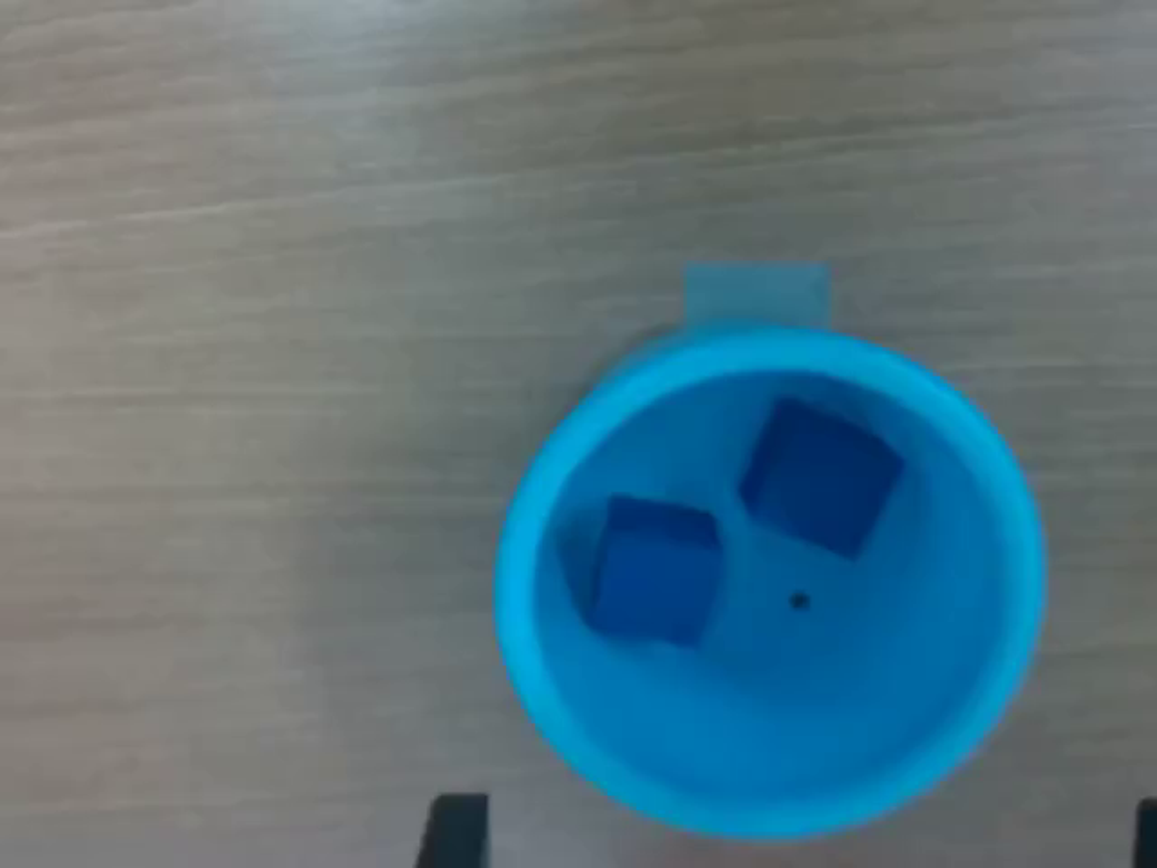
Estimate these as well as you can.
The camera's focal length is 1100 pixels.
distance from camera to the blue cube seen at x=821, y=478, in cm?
Around 24.5 cm
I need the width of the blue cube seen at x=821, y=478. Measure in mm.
Around 31 mm
